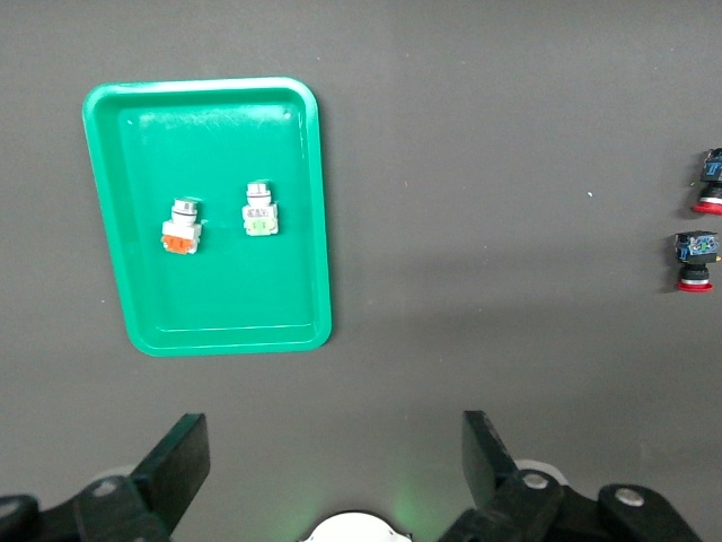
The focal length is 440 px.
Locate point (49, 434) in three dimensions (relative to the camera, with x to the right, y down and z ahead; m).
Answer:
(-0.459, 0.231, 0.631)

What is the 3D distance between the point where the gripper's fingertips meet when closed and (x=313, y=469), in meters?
0.55

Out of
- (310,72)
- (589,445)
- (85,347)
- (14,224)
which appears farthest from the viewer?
(589,445)

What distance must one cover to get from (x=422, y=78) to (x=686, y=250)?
397 millimetres

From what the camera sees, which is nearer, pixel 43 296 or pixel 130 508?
pixel 130 508

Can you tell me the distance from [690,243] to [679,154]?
11.2 centimetres

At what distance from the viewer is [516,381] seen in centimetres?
62.3

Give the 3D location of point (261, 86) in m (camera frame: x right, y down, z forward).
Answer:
(-0.114, -0.209, 0.480)

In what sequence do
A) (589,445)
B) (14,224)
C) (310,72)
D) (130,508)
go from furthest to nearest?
(589,445) → (14,224) → (310,72) → (130,508)

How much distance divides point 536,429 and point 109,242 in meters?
0.64

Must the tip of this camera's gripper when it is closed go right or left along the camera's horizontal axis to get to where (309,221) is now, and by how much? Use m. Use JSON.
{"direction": "left", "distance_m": 0.056}

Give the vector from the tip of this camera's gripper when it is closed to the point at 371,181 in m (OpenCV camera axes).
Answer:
(0.019, -0.179, 0.375)

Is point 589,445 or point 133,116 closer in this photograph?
point 133,116

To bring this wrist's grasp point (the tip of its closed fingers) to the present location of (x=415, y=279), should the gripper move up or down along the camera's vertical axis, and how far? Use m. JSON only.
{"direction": "up", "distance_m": 0.057}

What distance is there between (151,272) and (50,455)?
0.34m

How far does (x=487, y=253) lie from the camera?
568 millimetres

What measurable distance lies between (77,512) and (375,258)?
0.48 metres

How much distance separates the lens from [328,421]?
2.086ft

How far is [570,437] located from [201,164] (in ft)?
2.12

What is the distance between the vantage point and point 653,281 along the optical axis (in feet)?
1.92

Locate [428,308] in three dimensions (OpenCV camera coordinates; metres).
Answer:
(0.086, 0.044, 0.589)

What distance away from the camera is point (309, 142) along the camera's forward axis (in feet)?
1.62

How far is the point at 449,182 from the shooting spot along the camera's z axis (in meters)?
0.54

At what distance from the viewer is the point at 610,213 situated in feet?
1.83

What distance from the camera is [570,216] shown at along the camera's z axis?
556mm

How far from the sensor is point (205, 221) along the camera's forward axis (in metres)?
0.55

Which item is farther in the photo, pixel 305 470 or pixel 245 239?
pixel 305 470
